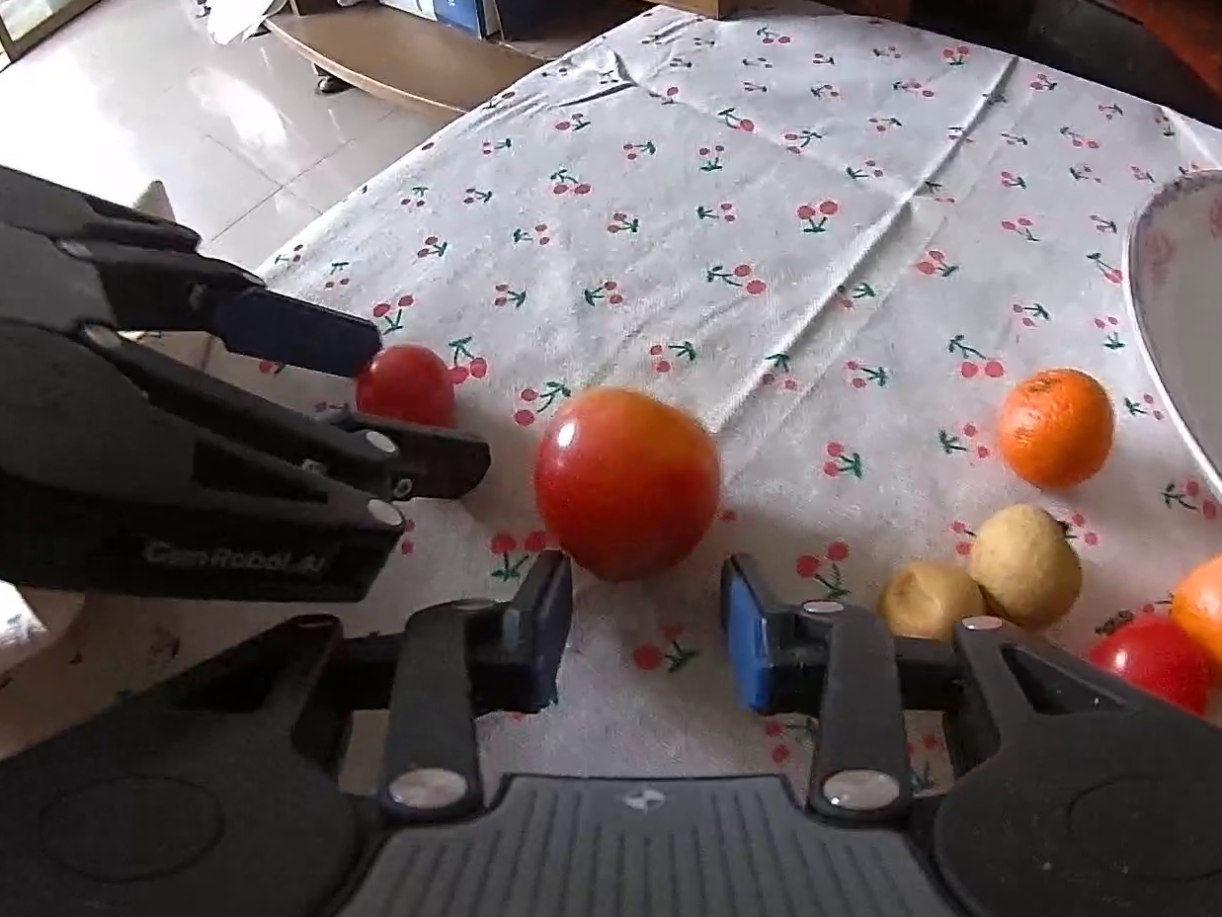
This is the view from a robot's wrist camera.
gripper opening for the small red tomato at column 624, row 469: 4.1 centimetres
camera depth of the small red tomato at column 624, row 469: 15.0 centimetres
